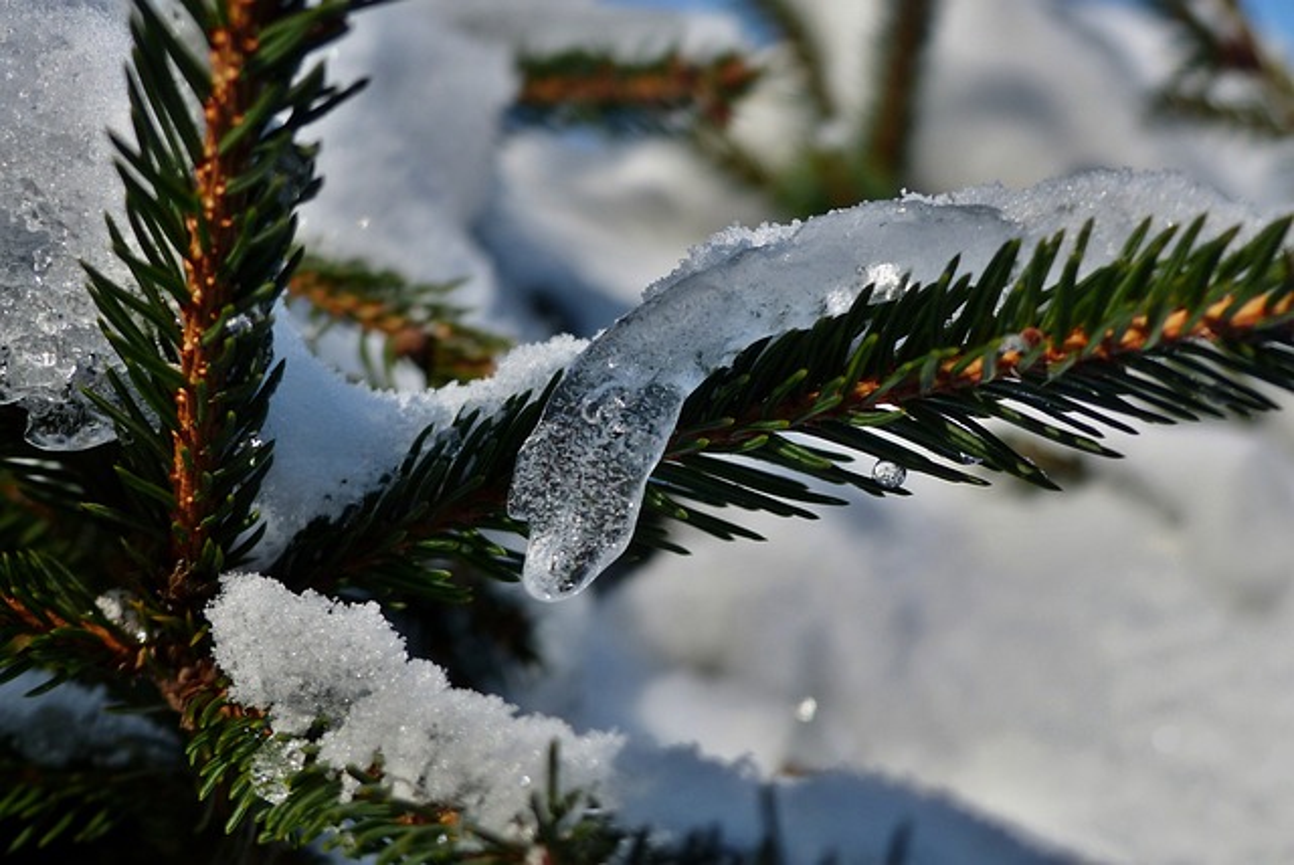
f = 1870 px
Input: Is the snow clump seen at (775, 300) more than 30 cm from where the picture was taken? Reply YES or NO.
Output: NO
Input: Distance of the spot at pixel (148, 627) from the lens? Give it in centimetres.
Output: approx. 25.5 cm
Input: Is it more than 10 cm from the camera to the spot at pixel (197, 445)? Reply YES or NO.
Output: YES
